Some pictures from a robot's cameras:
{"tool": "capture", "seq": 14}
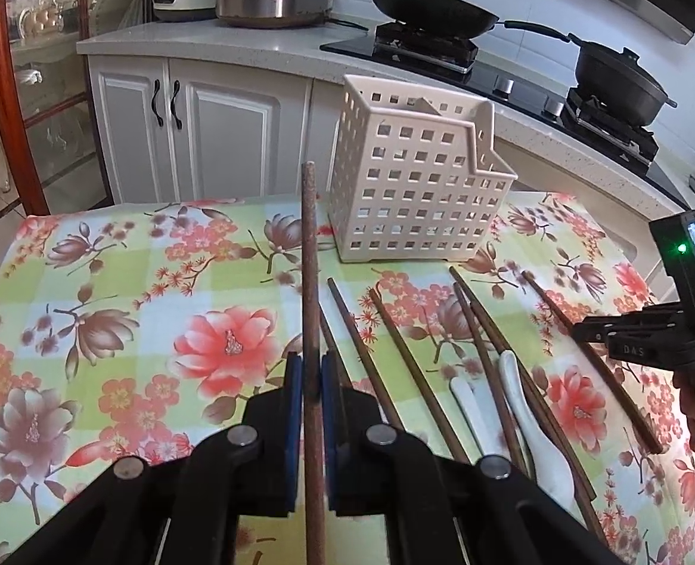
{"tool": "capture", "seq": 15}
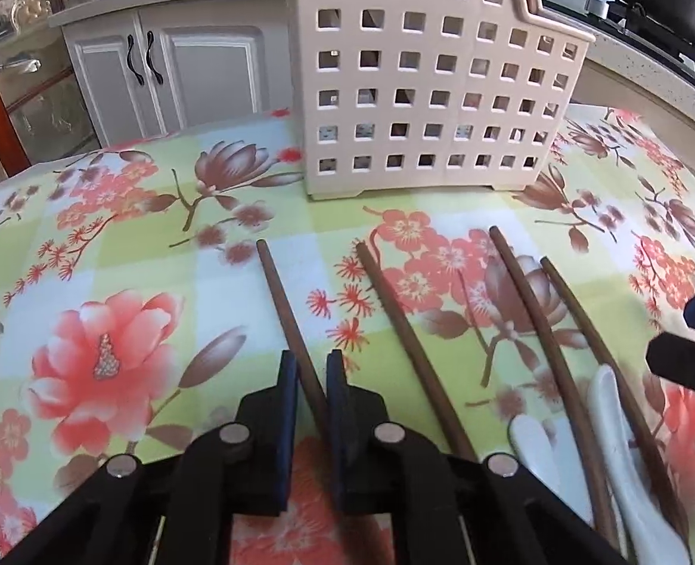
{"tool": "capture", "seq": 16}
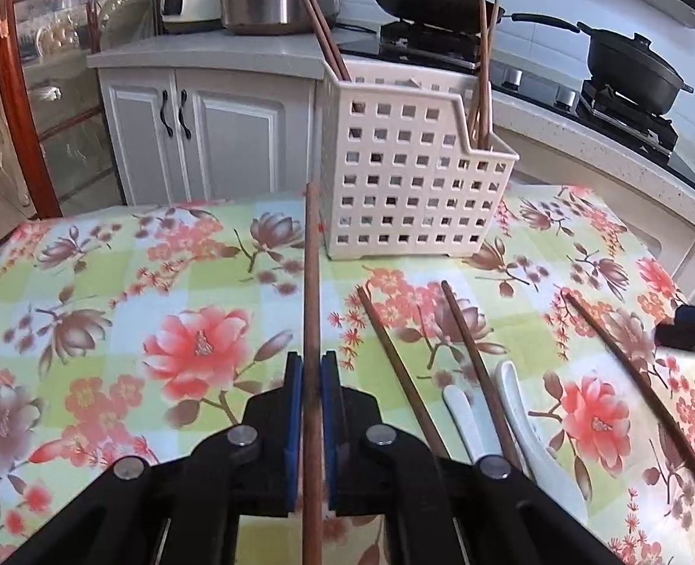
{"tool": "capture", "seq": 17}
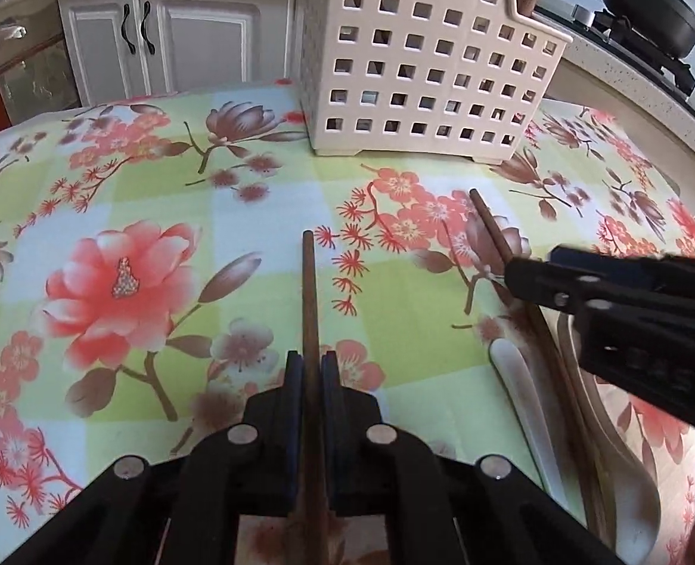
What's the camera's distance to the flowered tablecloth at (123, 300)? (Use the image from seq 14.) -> Estimated at 10.1 in.
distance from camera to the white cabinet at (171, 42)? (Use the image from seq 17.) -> Somewhere near 22.3 in.
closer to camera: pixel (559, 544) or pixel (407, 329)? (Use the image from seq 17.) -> Pixel (559, 544), I think.
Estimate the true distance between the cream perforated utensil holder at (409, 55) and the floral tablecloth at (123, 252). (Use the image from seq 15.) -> It comes to 6.4 in.
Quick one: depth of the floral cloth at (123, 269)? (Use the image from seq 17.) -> Roughly 5.5 in from the viewpoint.
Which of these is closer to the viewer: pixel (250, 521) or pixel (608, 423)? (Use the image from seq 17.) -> That would be pixel (250, 521).
